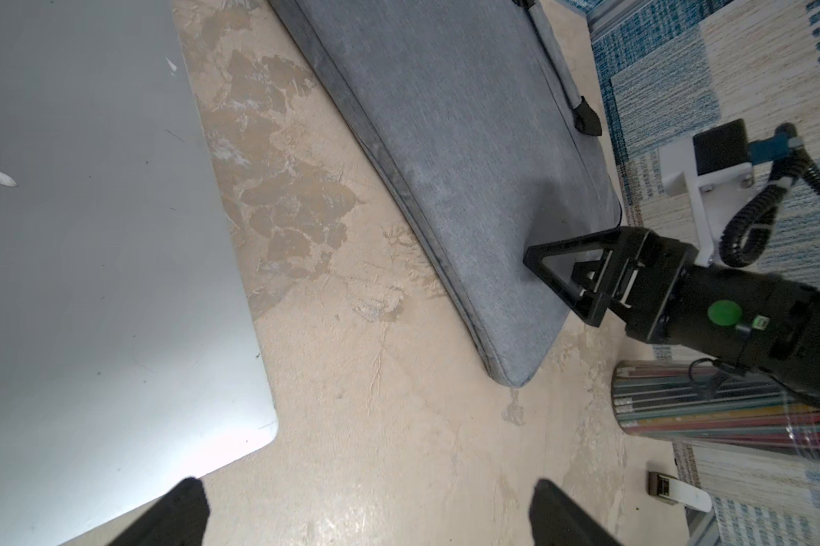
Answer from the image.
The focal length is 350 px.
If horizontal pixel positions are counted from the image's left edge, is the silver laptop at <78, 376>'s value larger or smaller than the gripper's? smaller
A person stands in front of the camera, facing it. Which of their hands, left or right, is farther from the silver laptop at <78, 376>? left
